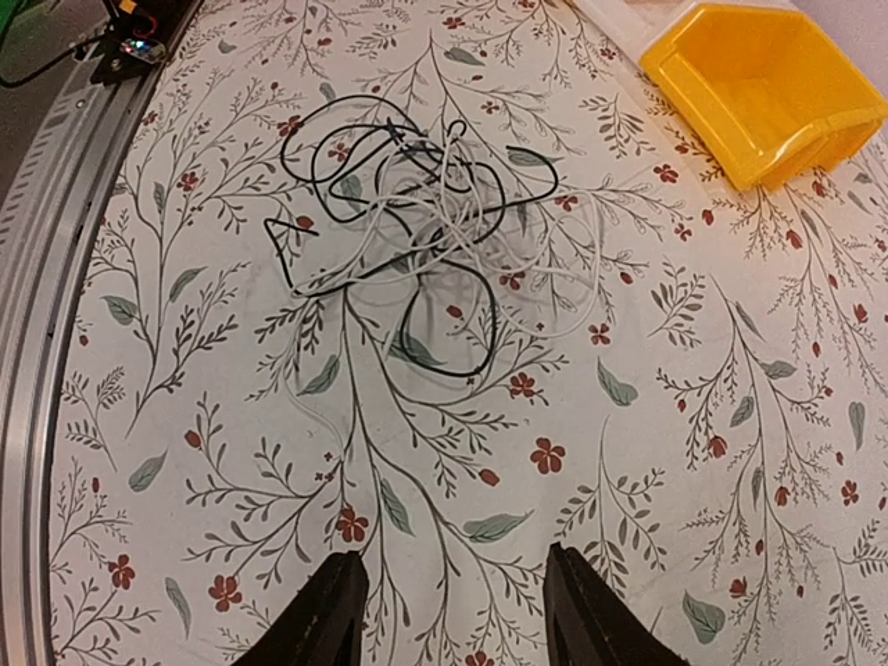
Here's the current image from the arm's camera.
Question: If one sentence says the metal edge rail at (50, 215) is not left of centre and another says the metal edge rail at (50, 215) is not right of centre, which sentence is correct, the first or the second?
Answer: the second

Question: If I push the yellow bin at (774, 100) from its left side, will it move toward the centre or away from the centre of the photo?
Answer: away from the centre

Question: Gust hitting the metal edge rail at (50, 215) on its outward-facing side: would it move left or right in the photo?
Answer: right

